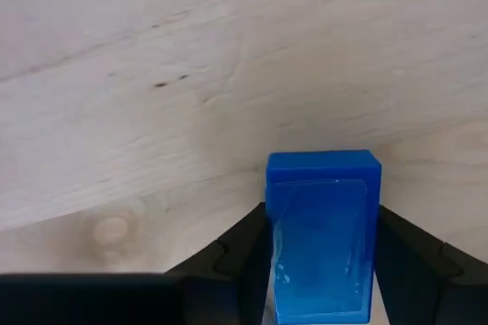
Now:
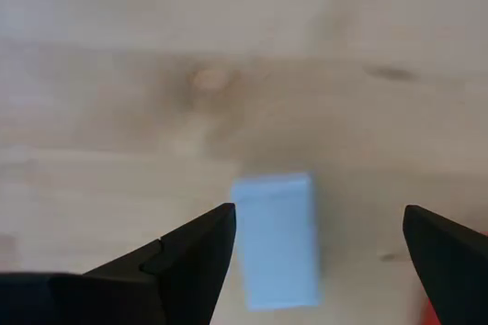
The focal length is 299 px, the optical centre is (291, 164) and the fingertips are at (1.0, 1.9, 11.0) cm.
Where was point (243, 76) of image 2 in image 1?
[140, 217]
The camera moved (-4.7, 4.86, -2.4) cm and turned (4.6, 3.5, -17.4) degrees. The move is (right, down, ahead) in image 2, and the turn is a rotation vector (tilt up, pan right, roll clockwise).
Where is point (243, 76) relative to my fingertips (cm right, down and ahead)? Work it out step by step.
Same point in image 1: (140, 217)
Lens distortion: small
With the camera's turn undone = (140, 217) rotated by (-4.6, -3.5, 17.4) degrees = (101, 191)
Disparity in x = 101 - 243 = -142 px
Pixels from centre = 101 - 291 = -190 px
Depth = (focal length * move right - pixels from centre * move ahead) / disparity = (299 * (-4.7) - (-190) * (-2.4)) / (-142) = (-1405.3 - 456) / (-142) = -1861.3 / (-142) = 13.1 cm
Right of the camera = (x - centre x) * depth / focal length = (243 - 291) * 13.1 / 299 = -2.1 cm
Down from the camera = (y - centre y) * depth / focal length = (76 - 164) * 13.1 / 299 = -3.9 cm
Offset = (right, down, depth) - fingertips = (-2.1, -3.9, 13.1) - (1.0, 1.9, 11.0) = (-3.1, -5.8, 2.1) cm
Between the fingers? no
